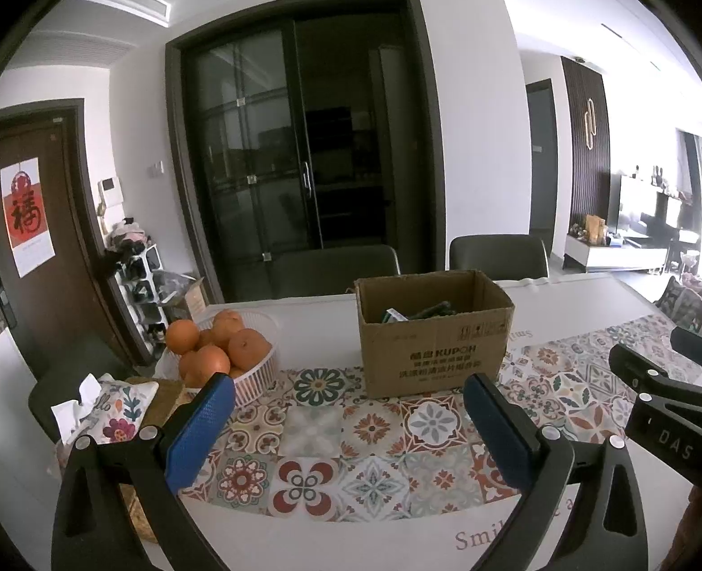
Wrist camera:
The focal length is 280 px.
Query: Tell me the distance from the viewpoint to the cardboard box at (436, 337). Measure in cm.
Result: 36.8
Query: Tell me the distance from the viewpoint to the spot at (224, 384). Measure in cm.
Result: 10.0
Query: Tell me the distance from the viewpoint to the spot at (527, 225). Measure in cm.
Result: 147.3
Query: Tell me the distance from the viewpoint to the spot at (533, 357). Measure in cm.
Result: 45.0
